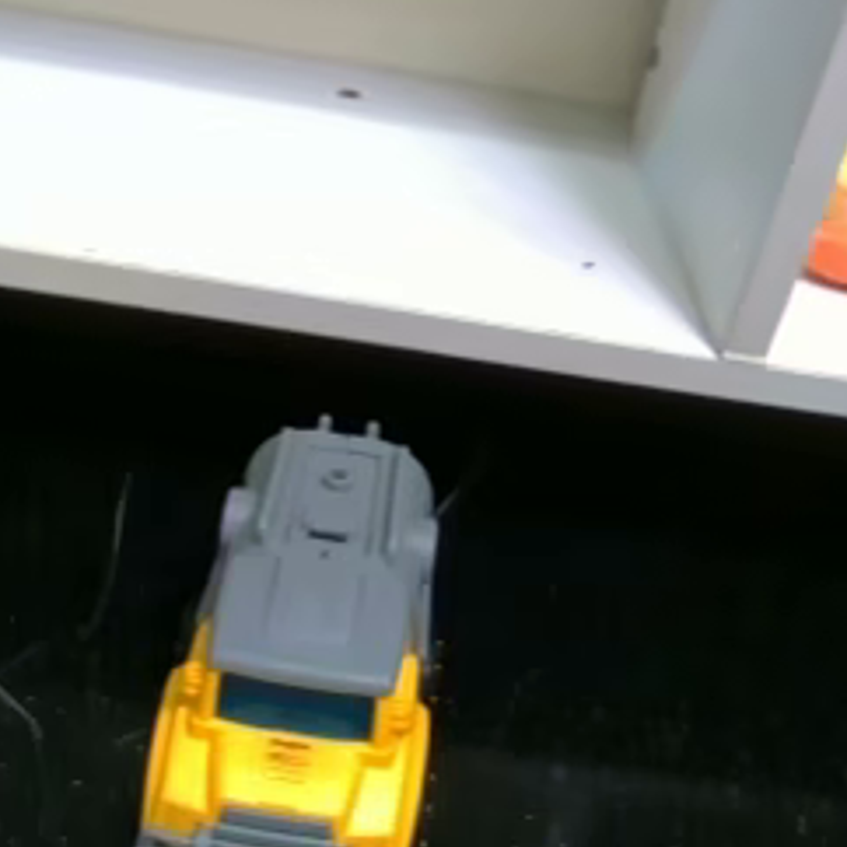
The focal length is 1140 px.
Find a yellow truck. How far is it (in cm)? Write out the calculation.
Pixel: (299, 726)
Edge pixels: (191, 648), (423, 685)
Size in pixels = sqrt((423 - 191)^2 + (685 - 648)^2) = 235 px
Actual size ≈ 4.9 cm
Distance from the camera = focal length * actual size / size in pixels = 1140 * 4.9 / 235 = 23.8 cm
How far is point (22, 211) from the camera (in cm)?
30.9
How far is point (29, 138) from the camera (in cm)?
34.8
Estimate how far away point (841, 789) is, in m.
0.309
